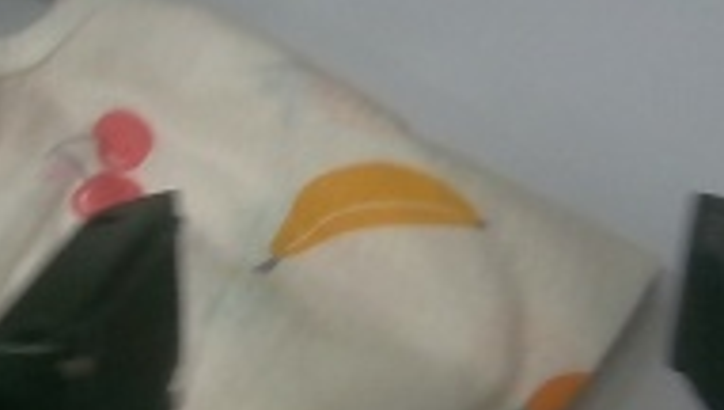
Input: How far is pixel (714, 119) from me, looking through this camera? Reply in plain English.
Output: The range from the camera to pixel (714, 119) is 18 cm.
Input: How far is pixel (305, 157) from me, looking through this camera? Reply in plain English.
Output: The range from the camera to pixel (305, 157) is 18 cm.
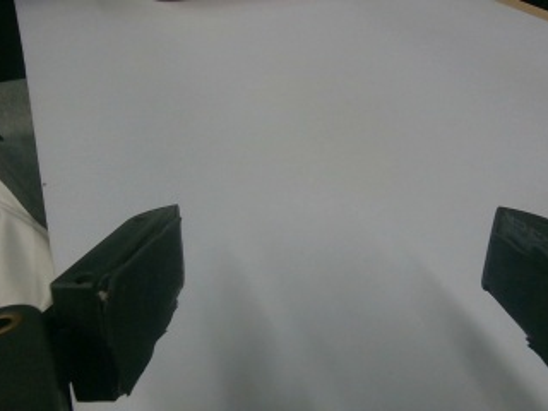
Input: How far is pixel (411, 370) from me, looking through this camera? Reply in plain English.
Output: The range from the camera to pixel (411, 370) is 14 cm.
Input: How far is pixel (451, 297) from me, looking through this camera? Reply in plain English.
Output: The range from the camera to pixel (451, 297) is 16 cm.
